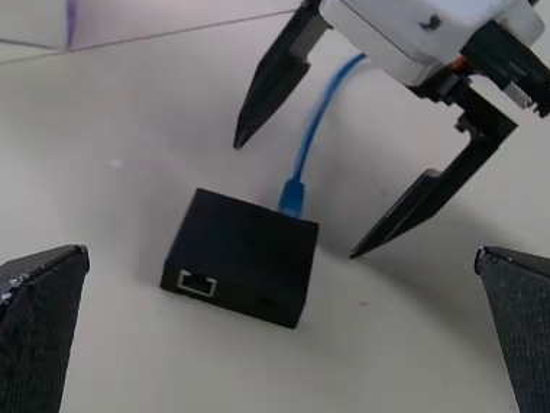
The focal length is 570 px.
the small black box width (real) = 5.5 centimetres
